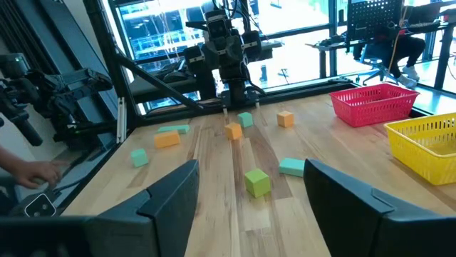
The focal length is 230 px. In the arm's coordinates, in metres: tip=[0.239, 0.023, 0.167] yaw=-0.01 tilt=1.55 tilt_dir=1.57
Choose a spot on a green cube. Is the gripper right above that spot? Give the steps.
Green cube: pixel (256, 181)
Spot straight below the gripper: below the picture
Offset right in the picture ≈ 0.001 m
Offset up in the picture ≈ 0.207 m
Picture right, in the arm's axes = (cos(yaw), sin(yaw)) = (cos(-0.01), sin(-0.01)) = (1.000, -0.010)
Picture up, in the arm's axes = (-sin(yaw), cos(yaw)) = (0.010, 1.000)
Move = offset right * picture right + offset up * picture up = 0.001 * (1.000, -0.010) + 0.207 * (0.010, 1.000) = (0.003, 0.207) m
Goal = tip + move = (0.239, 0.023) + (0.003, 0.207) = (0.242, 0.230) m
Length of the move = sqrt(0.003^2 + 0.207^2) = 0.207 m
Lined up (within 0.02 m)? 0.207 >= 0.02, so no
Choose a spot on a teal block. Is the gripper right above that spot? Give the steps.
Teal block: pixel (291, 166)
Spot straight below the gripper: below the picture
Offset right in the picture ≈ 0.064 m
Offset up in the picture ≈ 0.254 m
Picture right, in the arm's axes = (cos(yaw), sin(yaw)) = (cos(-0.01), sin(-0.01)) = (1.000, -0.010)
Picture up, in the arm's axes = (-sin(yaw), cos(yaw)) = (0.010, 1.000)
Move = offset right * picture right + offset up * picture up = 0.064 * (1.000, -0.010) + 0.254 * (0.010, 1.000) = (0.067, 0.253) m
Goal = tip + move = (0.239, 0.023) + (0.067, 0.253) = (0.306, 0.276) m
Length of the move = sqrt(0.067^2 + 0.253^2) = 0.262 m
Lined up (within 0.02 m)? 0.262 >= 0.02, so no
